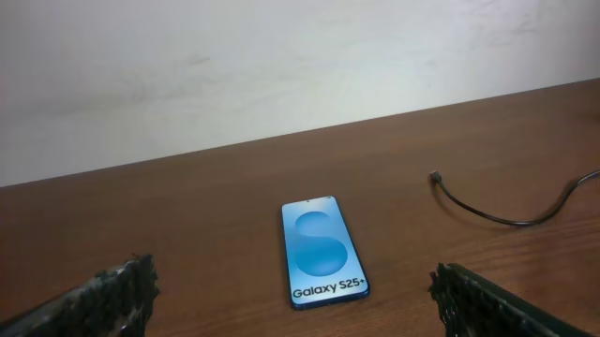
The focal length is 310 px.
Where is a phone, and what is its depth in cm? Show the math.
Pixel: (325, 271)
Opposite edges: (287, 258), (353, 245)
Span in the image = sqrt((353 - 287)**2 + (258 - 245)**2) = 67 px
True span ~ 7.2 cm
Depth = focal length * true span / span in the image = 310 * 7.2 / 67 = 33.3 cm
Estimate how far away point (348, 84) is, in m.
0.61
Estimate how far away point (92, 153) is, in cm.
57.8
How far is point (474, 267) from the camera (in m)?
0.30
